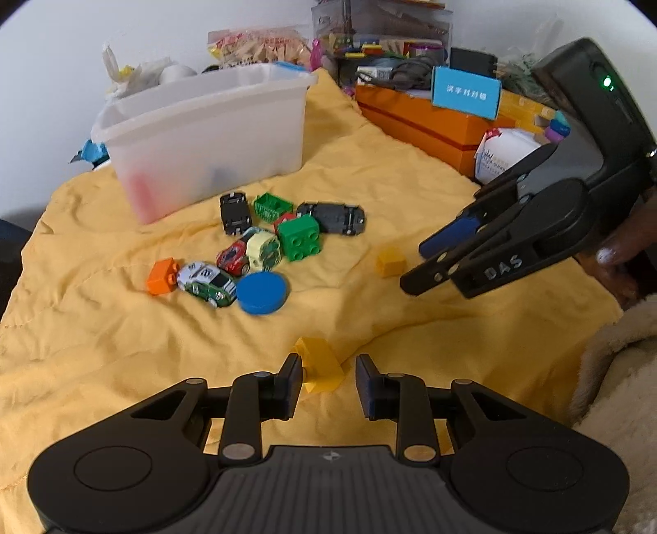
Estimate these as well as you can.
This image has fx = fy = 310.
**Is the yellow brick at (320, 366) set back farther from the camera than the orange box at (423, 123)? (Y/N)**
N.

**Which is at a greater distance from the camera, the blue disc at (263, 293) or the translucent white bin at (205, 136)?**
That's the translucent white bin.

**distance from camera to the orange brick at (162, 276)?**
Looks like 22.7 cm.

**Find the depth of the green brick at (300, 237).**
The depth is 25.1 cm.

